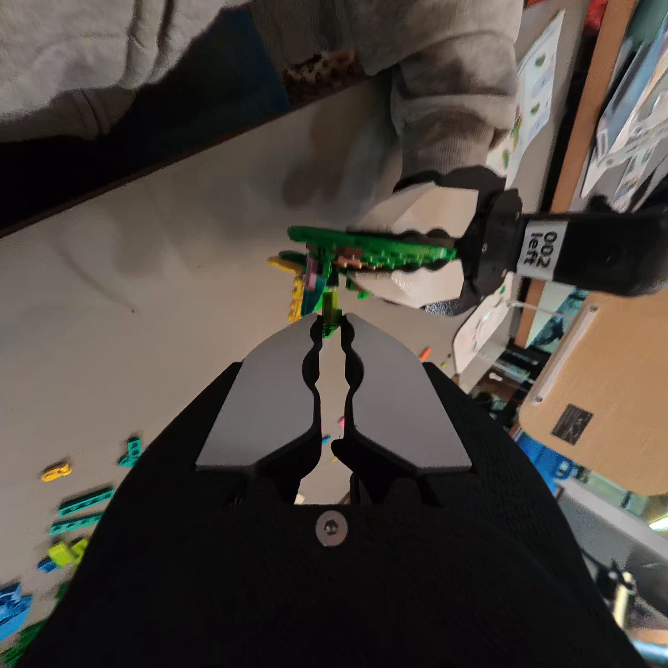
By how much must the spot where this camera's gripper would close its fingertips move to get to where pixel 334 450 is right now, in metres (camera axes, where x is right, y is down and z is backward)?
(0.001, 0.169, -0.243)

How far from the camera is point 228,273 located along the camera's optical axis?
0.728 ft

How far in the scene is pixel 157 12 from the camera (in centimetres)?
8.5

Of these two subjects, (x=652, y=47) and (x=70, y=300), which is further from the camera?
(x=652, y=47)

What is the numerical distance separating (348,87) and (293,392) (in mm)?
255

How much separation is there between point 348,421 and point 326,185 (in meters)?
0.23

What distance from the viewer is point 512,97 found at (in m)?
0.20

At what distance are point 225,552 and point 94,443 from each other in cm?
23.3

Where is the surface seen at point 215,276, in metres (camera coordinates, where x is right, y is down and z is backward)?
(-0.091, -0.044, -0.216)

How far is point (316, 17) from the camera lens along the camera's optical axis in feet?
2.63

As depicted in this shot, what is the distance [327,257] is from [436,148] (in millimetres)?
172

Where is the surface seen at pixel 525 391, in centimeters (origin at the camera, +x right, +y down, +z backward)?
(133.5, 39.8, -195.1)

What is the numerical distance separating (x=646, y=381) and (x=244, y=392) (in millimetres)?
686

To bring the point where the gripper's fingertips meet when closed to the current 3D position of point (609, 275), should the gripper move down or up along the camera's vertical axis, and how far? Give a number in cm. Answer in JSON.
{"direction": "up", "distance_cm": 2.5}

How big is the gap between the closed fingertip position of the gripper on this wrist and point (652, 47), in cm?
72.0

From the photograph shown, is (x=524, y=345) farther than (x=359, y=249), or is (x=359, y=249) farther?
(x=524, y=345)

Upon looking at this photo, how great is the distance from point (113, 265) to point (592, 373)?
2.305 feet

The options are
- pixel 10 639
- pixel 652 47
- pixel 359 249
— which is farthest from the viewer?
pixel 652 47

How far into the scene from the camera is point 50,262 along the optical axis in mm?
155

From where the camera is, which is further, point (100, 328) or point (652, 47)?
point (652, 47)

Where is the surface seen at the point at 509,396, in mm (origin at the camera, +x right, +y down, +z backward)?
(1666, 597, -2665)

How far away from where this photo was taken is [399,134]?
24.6 cm

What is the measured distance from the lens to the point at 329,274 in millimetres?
134

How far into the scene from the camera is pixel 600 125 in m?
0.44

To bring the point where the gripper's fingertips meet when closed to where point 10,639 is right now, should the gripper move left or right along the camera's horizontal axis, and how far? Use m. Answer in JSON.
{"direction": "left", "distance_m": 0.262}

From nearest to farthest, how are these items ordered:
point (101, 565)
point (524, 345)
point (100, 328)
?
point (101, 565) → point (100, 328) → point (524, 345)

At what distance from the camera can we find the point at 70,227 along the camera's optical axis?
0.15 meters
